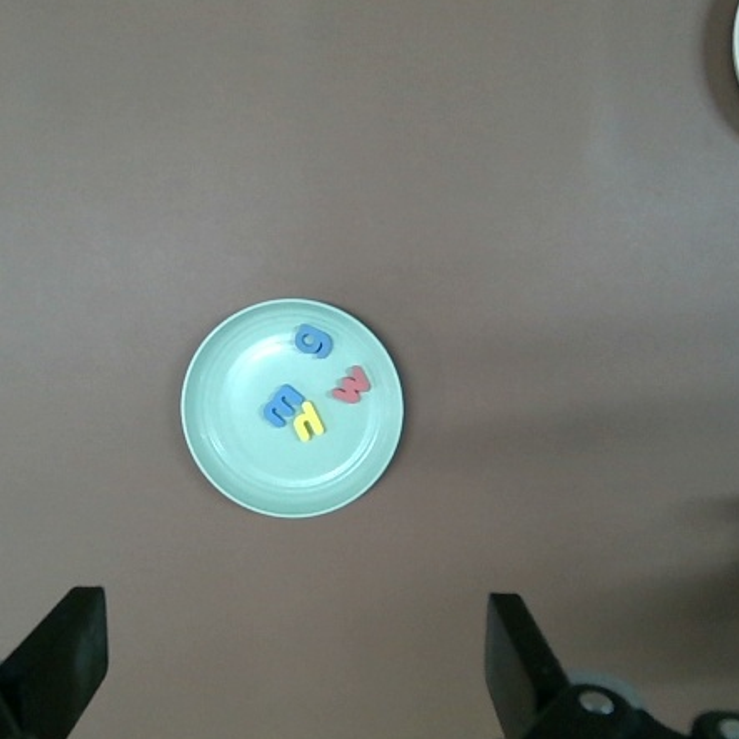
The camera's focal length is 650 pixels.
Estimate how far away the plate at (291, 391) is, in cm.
58.5
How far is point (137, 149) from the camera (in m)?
0.579
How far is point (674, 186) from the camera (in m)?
0.585
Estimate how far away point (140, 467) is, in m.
0.613
